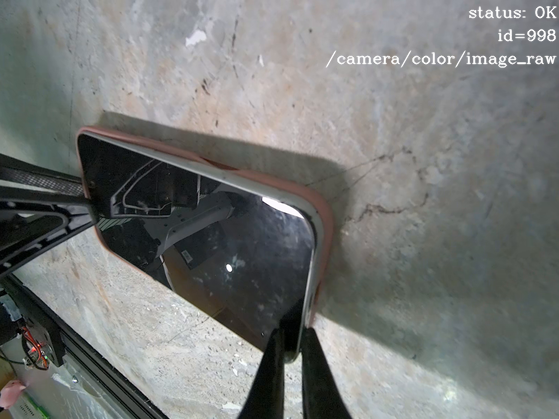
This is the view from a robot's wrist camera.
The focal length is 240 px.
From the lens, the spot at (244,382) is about 15 cm away.
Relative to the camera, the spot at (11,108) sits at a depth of 19 cm.
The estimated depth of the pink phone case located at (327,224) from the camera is 9 cm.
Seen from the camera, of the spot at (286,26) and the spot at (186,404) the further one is the spot at (186,404).
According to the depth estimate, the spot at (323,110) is 8 cm from the camera.
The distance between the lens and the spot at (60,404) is 43 cm.
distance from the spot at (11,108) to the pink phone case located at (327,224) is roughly 26 cm
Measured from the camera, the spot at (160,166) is 11 cm away.
